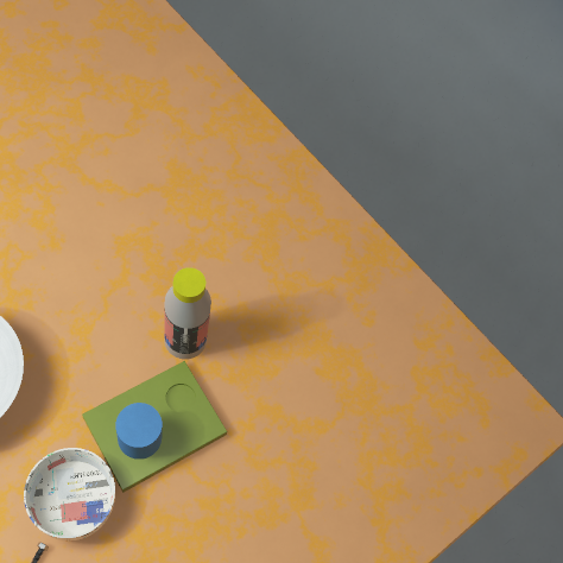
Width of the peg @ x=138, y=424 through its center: 4.3 cm
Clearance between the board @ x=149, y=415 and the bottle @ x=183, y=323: 0.6 cm
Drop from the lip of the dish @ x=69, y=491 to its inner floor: 3.0 cm
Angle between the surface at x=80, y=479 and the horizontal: 0°
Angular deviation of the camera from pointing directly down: 28°
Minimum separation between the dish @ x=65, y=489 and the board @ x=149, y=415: 0.4 cm
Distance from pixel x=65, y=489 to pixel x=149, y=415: 11.0 cm
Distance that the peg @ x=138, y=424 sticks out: 4.2 cm
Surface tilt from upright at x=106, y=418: 90°
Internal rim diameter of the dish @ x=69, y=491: 8.0 cm
